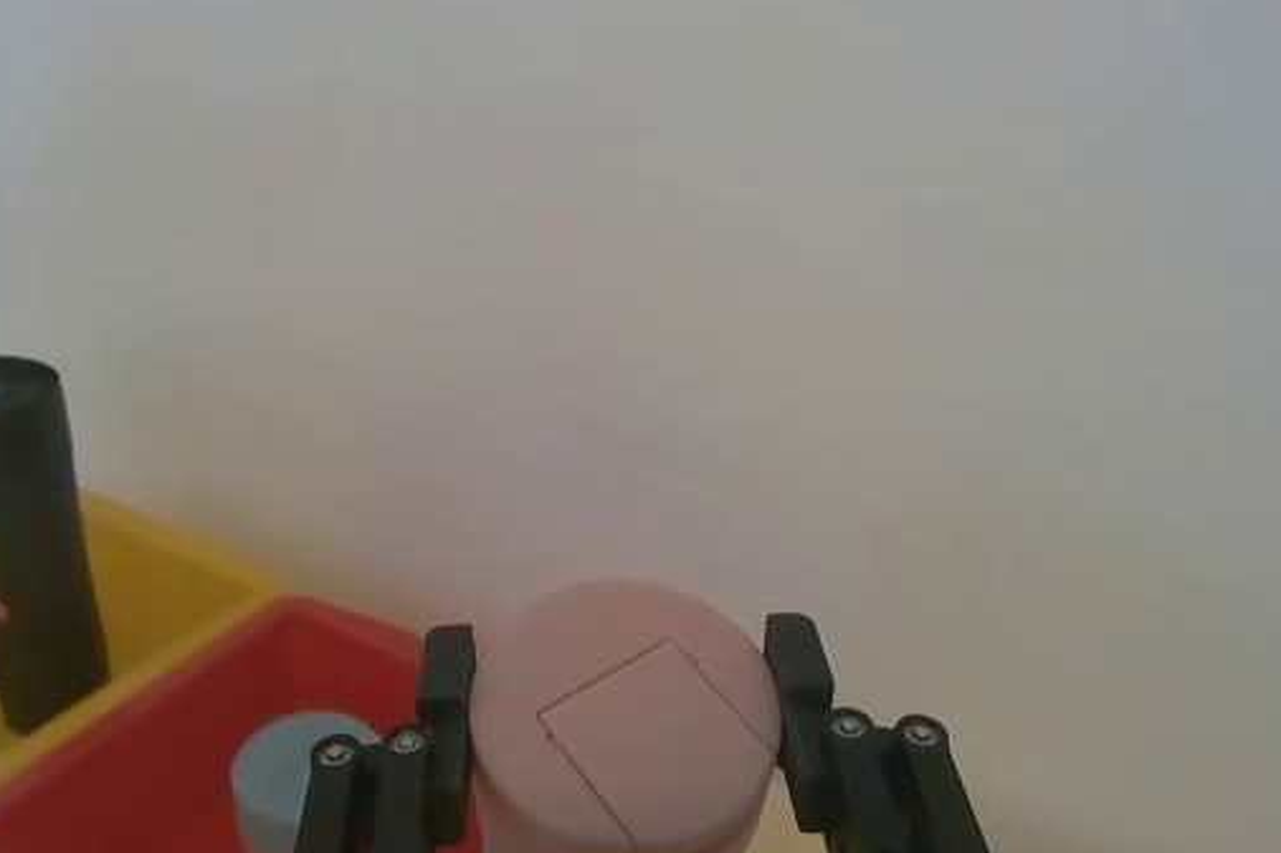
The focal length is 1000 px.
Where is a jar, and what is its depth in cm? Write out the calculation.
Pixel: (613, 737)
Opposite edges: (475, 737), (778, 711)
Apparent span = sqrt((778 - 475)**2 + (737 - 711)**2) = 304 px
Physical span ~ 4.7 cm
Distance from the camera = focal length * physical span / apparent span = 1000 * 4.7 / 304 = 15.5 cm
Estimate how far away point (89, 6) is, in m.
0.424
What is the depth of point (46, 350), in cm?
53.2
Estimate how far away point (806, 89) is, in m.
0.279
